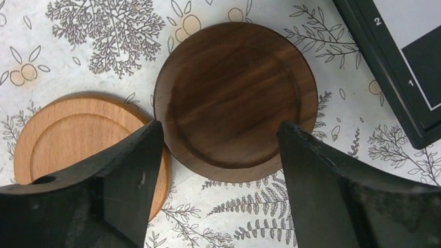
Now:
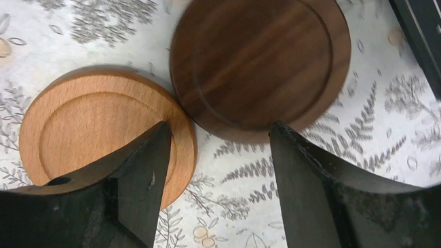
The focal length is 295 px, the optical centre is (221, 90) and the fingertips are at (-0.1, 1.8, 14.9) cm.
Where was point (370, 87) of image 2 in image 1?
[353, 133]
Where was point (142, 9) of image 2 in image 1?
[148, 49]
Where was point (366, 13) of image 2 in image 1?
[345, 64]
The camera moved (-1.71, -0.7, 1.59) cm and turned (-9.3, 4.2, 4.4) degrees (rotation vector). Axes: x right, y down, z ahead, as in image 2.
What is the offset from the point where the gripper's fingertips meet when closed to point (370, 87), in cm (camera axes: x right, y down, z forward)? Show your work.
In image 1: (353, 133)
Lens distortion: small
Without the rotation = (353, 133) rotated by (9.3, -4.2, -4.4) degrees = (328, 75)
Shift in x = 328 - 370 = -42 px
Pixels from centre = 328 - 221 = 107 px
Depth = (focal length × move right - pixels from centre × move ahead) / shift = (295 × (-1.71) - 107 × 1.59) / (-42) = (-504.45 - 170.13) / (-42) = -674.58 / (-42) = 16.1 cm
Right of the camera = (x - centre x) × depth / focal length = (370 - 221) × 16.1 / 295 = 8.1 cm
Down from the camera = (y - centre y) × depth / focal length = (87 - 90) × 16.1 / 295 = -0.2 cm
From the fingertips = (right, down, depth) - fingertips = (8.1, -0.2, 16.1) - (-0.1, 1.8, 14.9) = (8.2, -2.0, 1.2) cm
Between the fingers? no
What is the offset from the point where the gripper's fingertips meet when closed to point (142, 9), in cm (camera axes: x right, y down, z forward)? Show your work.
In image 1: (148, 49)
Lens distortion: small
Without the rotation = (148, 49) rotated by (9.3, -4.2, -4.4) degrees = (116, 4)
Shift in x = 116 - 142 = -26 px
Pixels from centre = 116 - 221 = -105 px
Depth = (focal length × move right - pixels from centre × move ahead) / shift = (295 × (-1.71) - (-105) × 1.59) / (-26) = (-504.45 - (-166.95)) / (-26) = -337.5 / (-26) = 13.0 cm
Right of the camera = (x - centre x) × depth / focal length = (142 - 221) × 13.0 / 295 = -3.5 cm
Down from the camera = (y - centre y) × depth / focal length = (9 - 90) × 13.0 / 295 = -3.6 cm
From the fingertips = (right, down, depth) - fingertips = (-3.5, -3.6, 13.0) - (-0.1, 1.8, 14.9) = (-3.4, -5.4, -1.9) cm
Between the fingers? no
